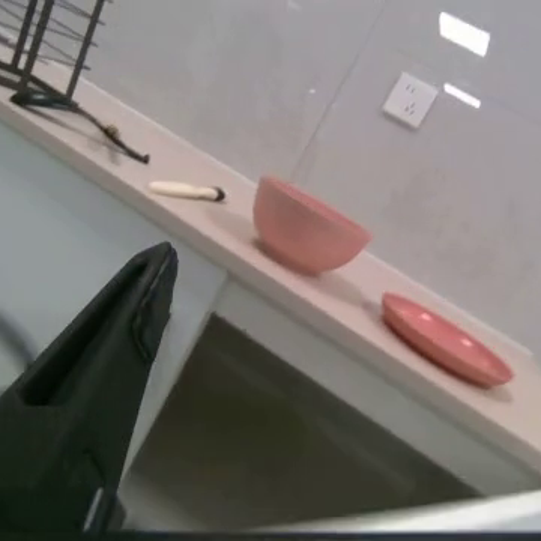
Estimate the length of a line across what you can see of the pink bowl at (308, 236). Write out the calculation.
Physical span ≈ 11.9 cm
Edge pixels: (254, 205), (349, 260)
Span in the image = sqrt((349 - 254)^2 + (260 - 205)^2) = 110 px
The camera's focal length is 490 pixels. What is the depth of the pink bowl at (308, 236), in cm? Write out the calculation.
Distance = focal length * physical span / span in the image = 490 * 11.9 / 110 = 53.0 cm
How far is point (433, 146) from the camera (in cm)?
100.5
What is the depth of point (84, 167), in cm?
50.7
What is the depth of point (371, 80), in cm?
103.2
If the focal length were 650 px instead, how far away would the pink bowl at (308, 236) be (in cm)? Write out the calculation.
Distance = focal length * physical span / span in the image = 650 * 11.9 / 110 = 70.3 cm
